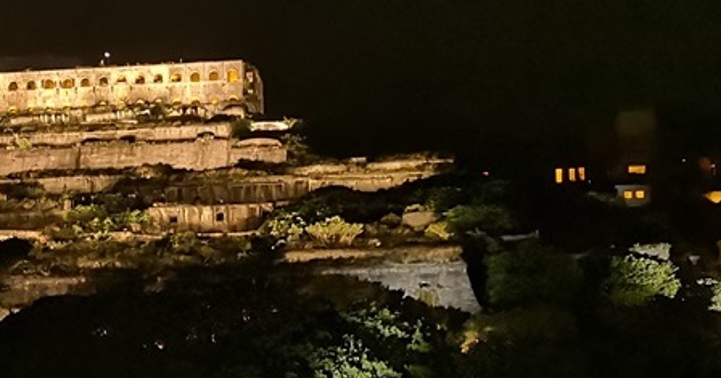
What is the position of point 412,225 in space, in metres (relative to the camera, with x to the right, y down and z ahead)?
(2.57, 1.83, 70.33)

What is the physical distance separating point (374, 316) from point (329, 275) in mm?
8541

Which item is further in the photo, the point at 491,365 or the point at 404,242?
the point at 404,242

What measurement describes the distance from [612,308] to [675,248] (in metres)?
16.5

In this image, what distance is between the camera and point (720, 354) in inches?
2050

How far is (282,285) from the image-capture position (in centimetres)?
6386

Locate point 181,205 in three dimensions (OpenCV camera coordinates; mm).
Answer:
(-9669, 881, 77236)

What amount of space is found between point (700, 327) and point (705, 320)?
127 cm

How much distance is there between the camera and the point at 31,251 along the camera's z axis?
239 feet

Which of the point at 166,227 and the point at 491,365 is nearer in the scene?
the point at 491,365

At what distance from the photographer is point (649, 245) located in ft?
231

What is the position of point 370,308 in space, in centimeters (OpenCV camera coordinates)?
(42, 483, 5784)

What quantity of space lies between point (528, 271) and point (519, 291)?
5.61ft

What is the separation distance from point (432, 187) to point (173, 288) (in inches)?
709

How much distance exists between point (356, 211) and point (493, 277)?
10078 millimetres

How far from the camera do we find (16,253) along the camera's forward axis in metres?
72.6

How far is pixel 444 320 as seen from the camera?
60.5 m

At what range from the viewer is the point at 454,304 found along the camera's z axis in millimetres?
64417

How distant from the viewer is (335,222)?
6922cm

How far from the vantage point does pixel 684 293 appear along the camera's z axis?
214ft
